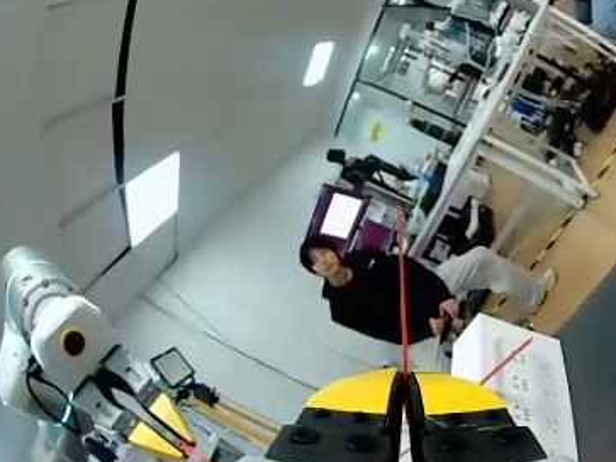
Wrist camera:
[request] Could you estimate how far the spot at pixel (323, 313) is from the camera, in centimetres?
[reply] around 328.7 cm
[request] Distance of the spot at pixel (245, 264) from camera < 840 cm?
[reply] yes
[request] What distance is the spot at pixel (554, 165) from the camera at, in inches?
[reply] around 76.3 in
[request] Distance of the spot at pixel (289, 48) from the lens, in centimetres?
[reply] around 350.3 cm
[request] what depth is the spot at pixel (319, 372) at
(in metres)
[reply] around 2.783 m
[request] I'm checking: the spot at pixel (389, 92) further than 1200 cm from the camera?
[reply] no
